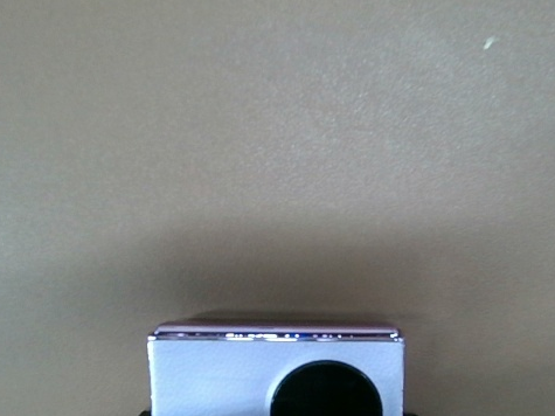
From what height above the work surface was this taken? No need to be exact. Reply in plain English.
The camera is at 14 cm.
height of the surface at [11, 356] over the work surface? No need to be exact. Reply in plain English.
It's 0 cm up.
